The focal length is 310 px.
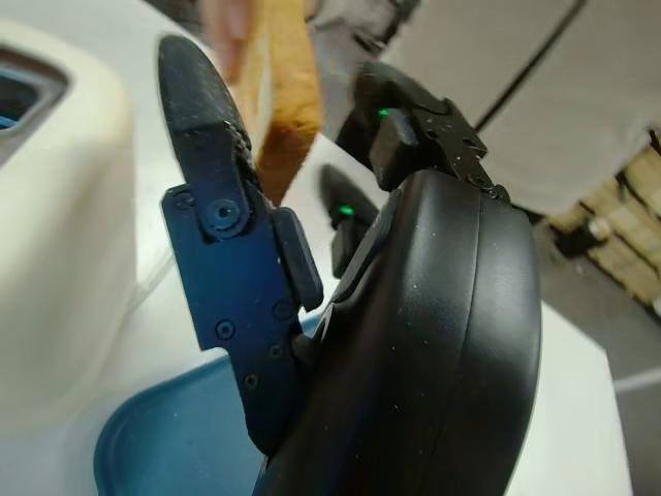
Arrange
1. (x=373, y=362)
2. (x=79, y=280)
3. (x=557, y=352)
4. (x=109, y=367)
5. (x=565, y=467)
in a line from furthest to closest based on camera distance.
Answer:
(x=557, y=352) > (x=565, y=467) > (x=109, y=367) > (x=79, y=280) > (x=373, y=362)

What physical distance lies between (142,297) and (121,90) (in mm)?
158

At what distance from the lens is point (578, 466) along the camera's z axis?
1.275 ft

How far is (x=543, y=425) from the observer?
403 mm

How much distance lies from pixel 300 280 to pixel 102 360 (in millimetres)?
181

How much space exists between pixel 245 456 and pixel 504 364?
0.659 ft

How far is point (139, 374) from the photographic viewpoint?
20.1 cm

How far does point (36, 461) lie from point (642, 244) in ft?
12.39

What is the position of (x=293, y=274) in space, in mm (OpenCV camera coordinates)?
(-6, 8, 76)

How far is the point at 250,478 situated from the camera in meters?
0.20

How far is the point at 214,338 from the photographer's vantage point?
7.2cm

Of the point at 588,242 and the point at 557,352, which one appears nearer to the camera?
the point at 557,352

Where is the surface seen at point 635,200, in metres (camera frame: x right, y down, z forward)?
(2.557, -0.335, 2.442)

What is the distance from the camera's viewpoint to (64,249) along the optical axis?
9.0cm

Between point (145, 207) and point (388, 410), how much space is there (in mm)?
286

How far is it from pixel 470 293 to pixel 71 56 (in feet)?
0.53

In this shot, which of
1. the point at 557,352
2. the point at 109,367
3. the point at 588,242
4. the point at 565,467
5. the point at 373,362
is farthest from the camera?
the point at 588,242

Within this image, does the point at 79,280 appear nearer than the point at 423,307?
No

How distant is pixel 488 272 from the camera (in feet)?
0.22

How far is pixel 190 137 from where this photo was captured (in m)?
0.07

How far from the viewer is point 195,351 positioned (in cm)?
22.8

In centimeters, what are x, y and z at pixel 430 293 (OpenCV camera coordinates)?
(2.3, 1.0, 6.3)

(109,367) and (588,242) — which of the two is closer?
(109,367)
